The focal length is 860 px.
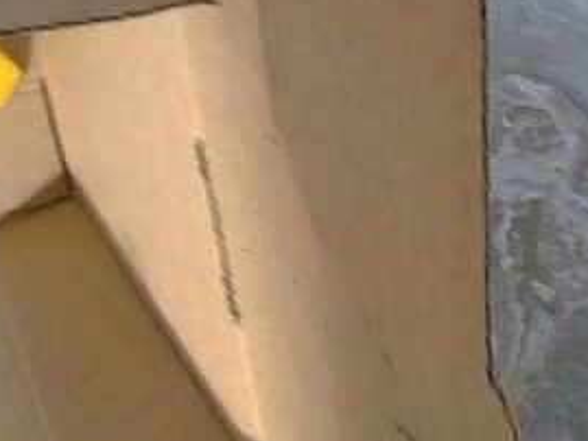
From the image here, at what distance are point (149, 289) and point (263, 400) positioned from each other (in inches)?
3.70

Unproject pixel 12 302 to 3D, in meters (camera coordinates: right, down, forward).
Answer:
(-0.093, 0.027, 0.308)

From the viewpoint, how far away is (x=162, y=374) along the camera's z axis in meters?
0.248

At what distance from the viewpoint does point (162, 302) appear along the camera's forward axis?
25.1 centimetres

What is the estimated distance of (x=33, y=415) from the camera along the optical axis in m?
0.258

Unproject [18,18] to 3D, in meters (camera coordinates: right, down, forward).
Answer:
(-0.035, -0.027, 0.117)

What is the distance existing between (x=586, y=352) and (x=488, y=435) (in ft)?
0.988

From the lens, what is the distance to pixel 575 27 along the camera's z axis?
53.9cm

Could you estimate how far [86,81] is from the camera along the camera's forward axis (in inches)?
10.33

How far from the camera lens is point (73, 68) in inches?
10.82

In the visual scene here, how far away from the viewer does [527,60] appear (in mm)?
540

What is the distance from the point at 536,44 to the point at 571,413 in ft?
0.873

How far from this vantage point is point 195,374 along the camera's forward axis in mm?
239

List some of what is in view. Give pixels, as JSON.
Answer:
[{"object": "upright panel", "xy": [280, 206]}]
